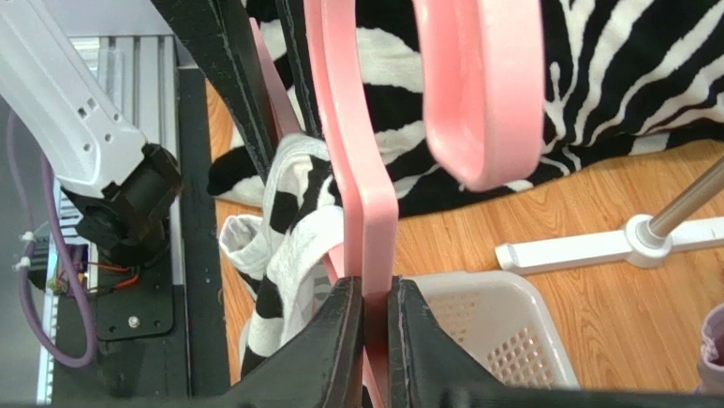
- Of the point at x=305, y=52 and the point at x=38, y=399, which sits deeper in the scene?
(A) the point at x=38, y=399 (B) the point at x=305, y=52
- A
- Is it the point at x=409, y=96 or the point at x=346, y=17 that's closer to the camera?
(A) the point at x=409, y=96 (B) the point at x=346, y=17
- B
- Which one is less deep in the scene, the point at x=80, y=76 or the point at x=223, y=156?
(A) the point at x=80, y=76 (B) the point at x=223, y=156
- A
